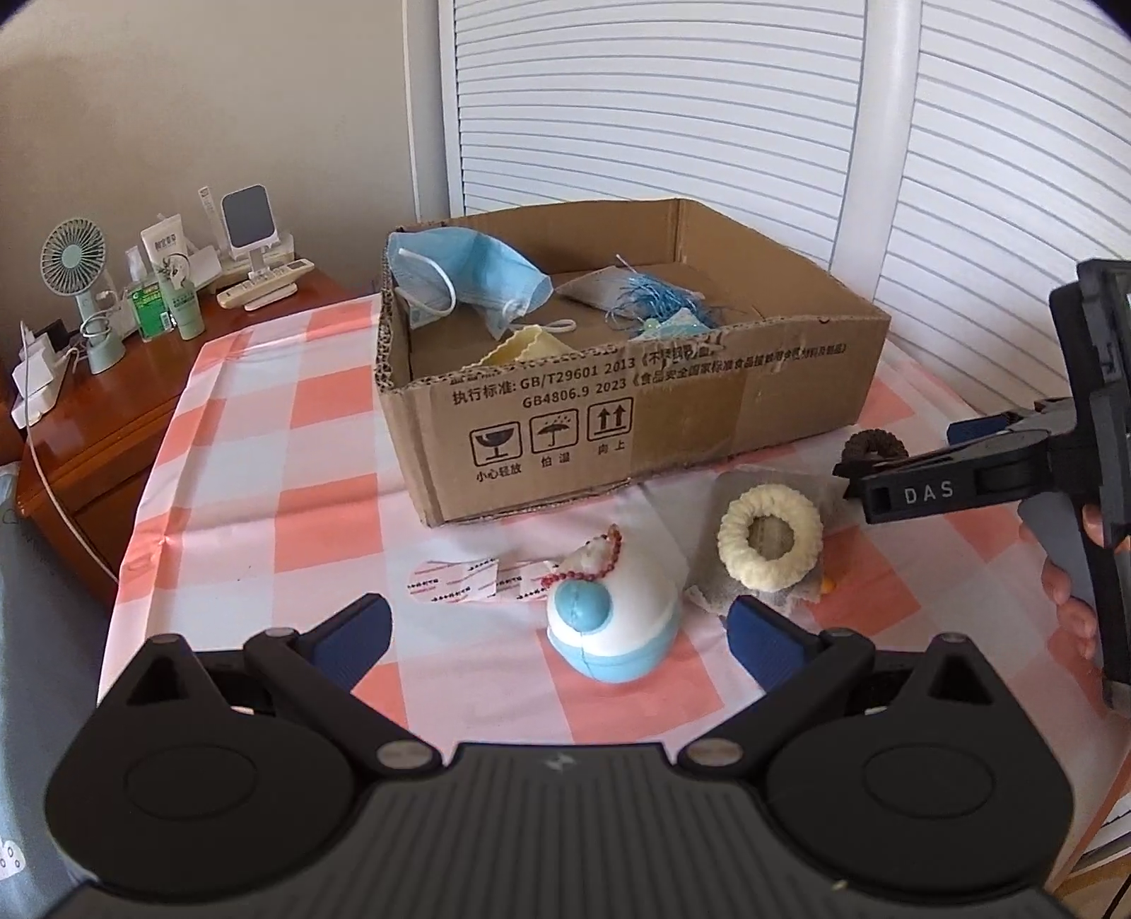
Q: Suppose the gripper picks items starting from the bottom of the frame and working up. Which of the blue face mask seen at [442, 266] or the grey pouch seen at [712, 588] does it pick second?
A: the blue face mask
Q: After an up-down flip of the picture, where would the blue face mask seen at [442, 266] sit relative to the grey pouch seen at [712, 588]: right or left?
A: left
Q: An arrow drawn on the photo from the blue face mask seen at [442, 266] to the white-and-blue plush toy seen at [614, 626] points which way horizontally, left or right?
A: right
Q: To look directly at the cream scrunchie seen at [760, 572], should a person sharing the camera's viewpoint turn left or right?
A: right
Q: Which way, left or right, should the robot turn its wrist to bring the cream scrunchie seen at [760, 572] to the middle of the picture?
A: right
